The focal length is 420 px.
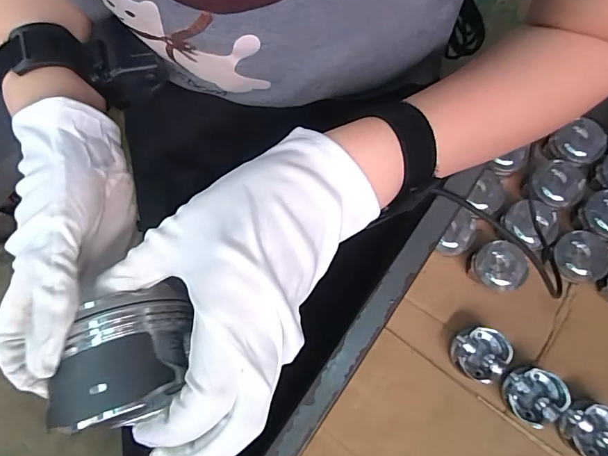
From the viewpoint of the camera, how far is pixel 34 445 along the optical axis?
0.894m

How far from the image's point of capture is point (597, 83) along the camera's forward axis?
256mm

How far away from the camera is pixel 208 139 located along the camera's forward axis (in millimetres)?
371

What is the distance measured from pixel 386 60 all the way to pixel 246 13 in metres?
0.131

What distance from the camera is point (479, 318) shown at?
2.395 feet

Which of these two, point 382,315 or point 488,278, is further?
point 488,278

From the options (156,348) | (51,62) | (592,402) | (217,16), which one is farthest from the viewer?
(592,402)

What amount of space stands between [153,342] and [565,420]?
0.710 m

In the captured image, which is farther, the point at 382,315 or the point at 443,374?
the point at 443,374

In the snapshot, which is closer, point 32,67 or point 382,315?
point 32,67

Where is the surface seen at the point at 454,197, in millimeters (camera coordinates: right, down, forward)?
(107, -22, 304)

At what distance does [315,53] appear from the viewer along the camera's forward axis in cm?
25.3

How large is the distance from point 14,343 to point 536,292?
30.44 inches

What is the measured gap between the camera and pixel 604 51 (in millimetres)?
250

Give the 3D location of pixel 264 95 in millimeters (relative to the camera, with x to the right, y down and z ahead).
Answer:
(-29, -95, 296)

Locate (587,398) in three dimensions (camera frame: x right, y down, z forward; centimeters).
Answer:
(44.9, 27.0, 69.0)

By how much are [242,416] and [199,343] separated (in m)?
0.038

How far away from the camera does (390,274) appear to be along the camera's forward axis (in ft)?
1.009

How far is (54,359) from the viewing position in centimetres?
18.8

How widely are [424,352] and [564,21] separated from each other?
1.946 ft

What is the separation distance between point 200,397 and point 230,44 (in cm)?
18.9

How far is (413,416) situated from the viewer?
2.372ft

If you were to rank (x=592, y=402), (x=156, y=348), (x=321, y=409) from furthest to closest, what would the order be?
(x=592, y=402), (x=321, y=409), (x=156, y=348)
